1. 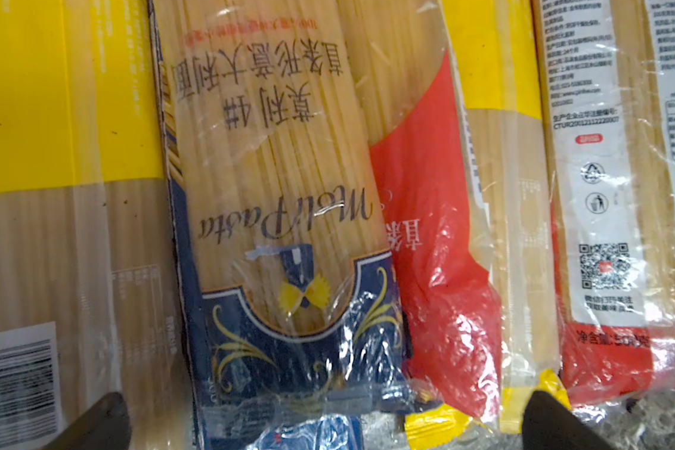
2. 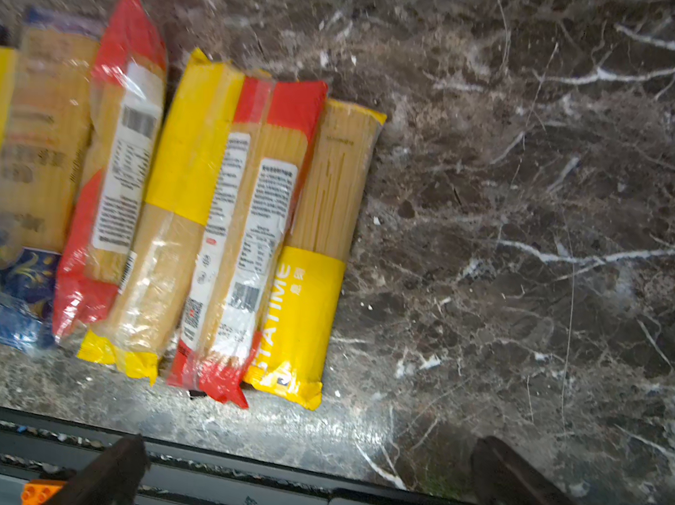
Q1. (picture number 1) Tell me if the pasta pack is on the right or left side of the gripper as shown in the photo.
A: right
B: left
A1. A

